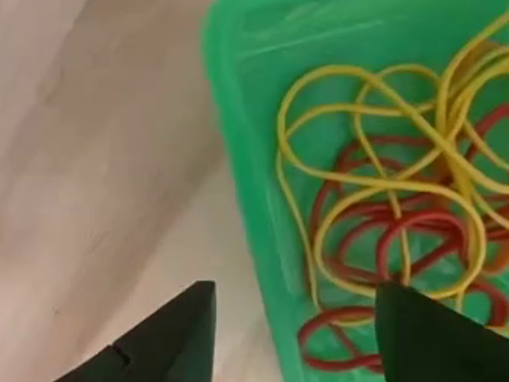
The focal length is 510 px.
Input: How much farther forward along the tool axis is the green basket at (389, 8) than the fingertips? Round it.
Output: 2 in.
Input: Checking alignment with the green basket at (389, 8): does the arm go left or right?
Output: Right.
